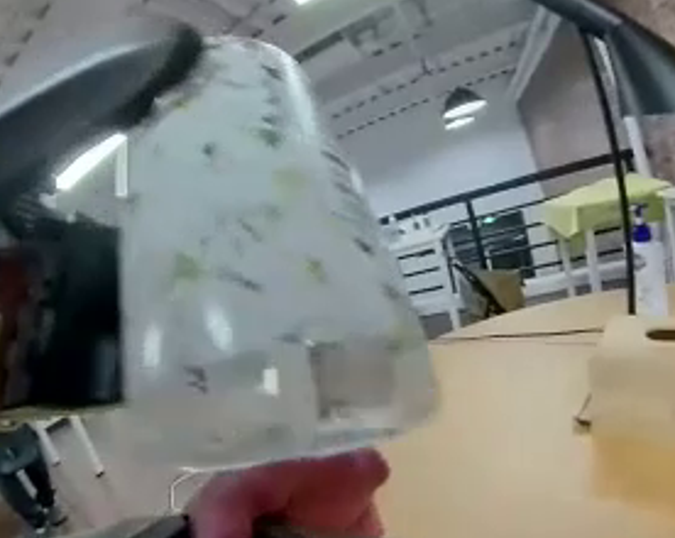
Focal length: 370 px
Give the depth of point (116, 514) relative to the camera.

Around 138.9 centimetres.

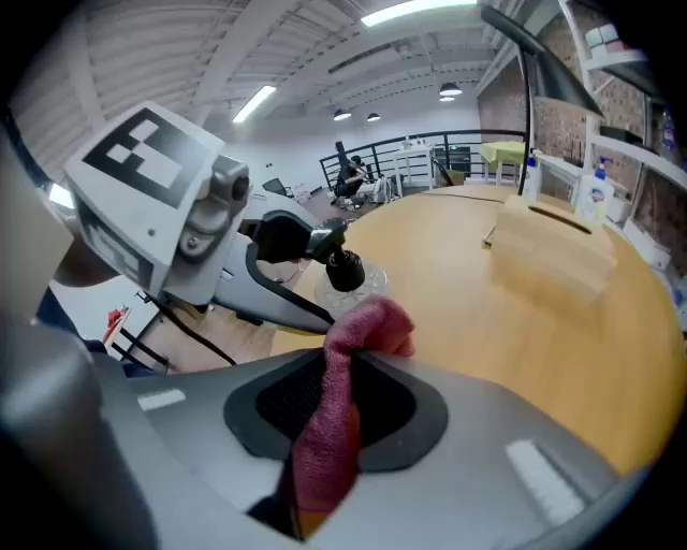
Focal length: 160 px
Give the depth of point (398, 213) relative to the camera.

Around 46.9 centimetres.

